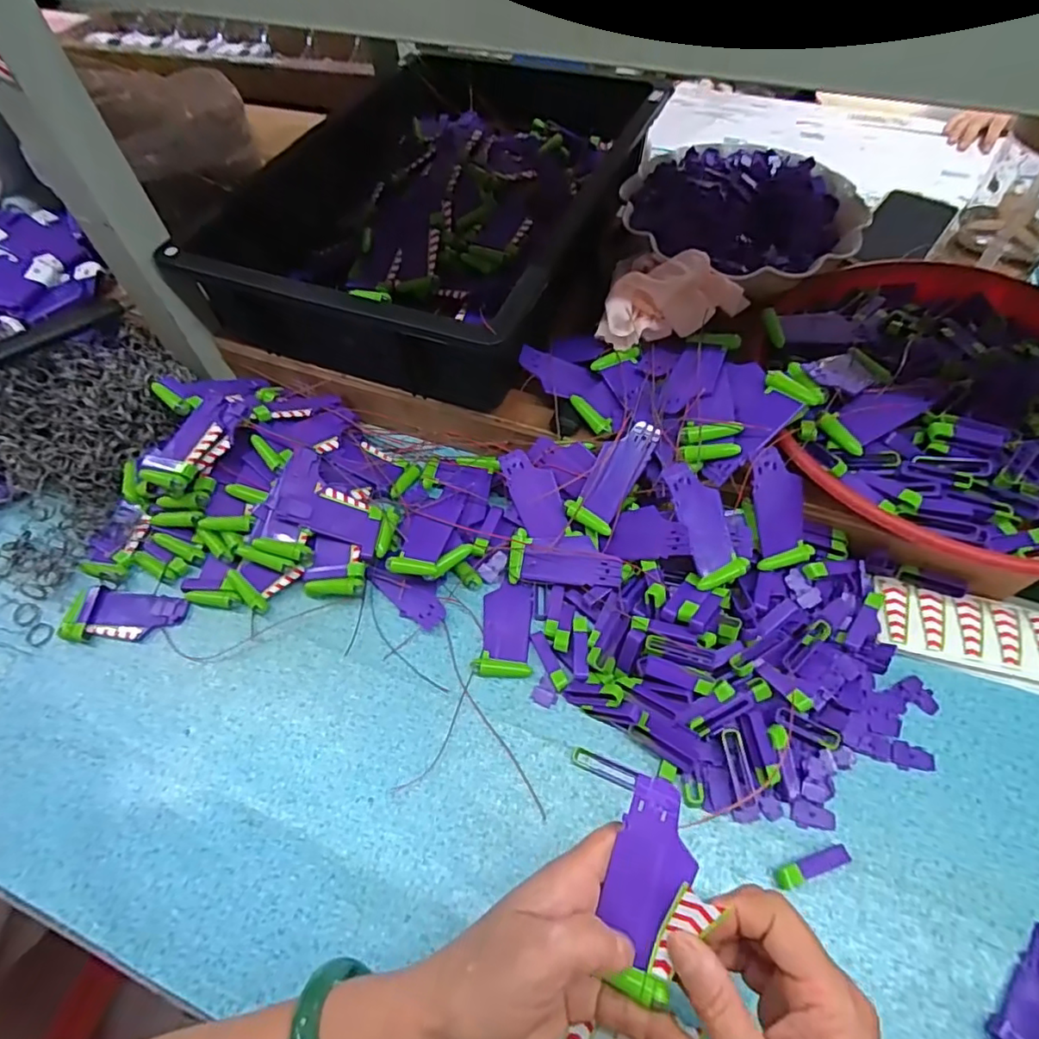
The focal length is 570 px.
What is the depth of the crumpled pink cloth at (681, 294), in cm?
45.5
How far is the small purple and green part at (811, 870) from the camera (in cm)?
34.5
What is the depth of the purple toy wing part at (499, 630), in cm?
43.6
